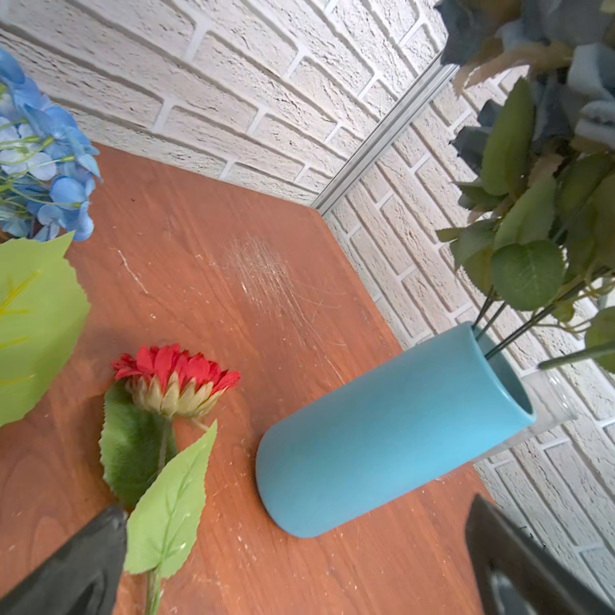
In a copy of this image mirrored left-to-right, is the red bloom to the left or right of the blue vase?
Right
If a divider is placed between the red bloom and the blue vase, on which side of it in the image does the blue vase end up, right or left?
Right
